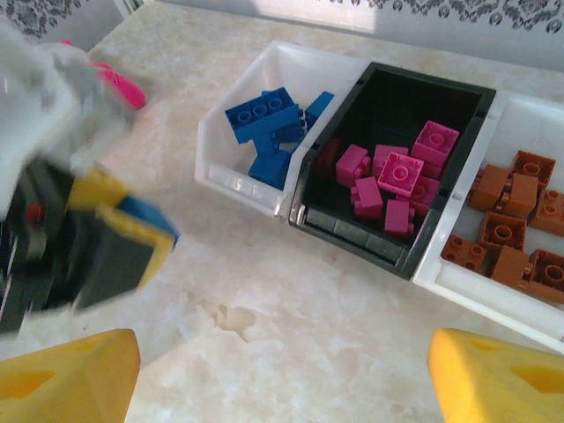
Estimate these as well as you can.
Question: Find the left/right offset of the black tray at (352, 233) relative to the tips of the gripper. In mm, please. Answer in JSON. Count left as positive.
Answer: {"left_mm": -62}

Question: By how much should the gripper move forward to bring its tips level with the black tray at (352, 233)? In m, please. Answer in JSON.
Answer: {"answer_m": 0.196}

